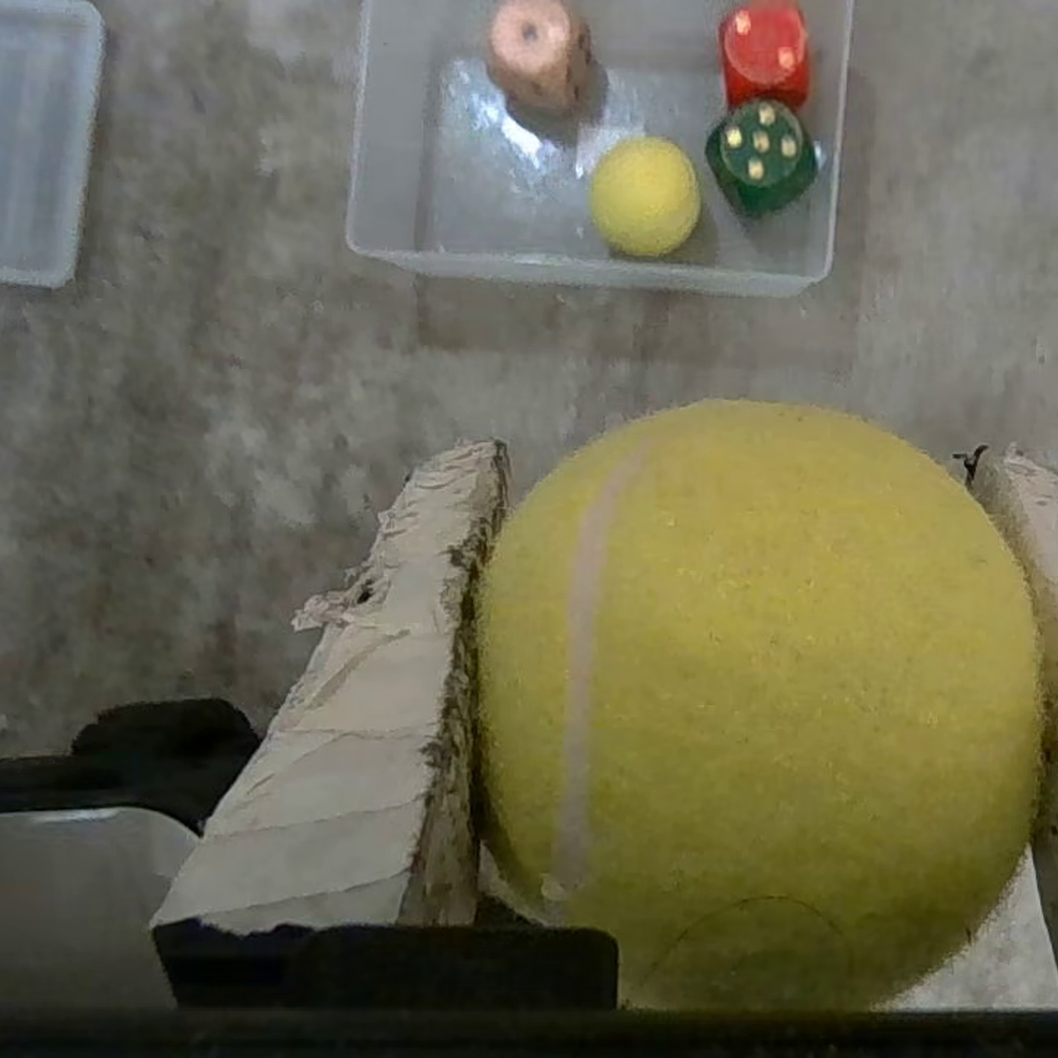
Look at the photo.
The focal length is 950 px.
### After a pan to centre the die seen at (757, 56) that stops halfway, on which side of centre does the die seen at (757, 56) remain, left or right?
right

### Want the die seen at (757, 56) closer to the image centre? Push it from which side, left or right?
right

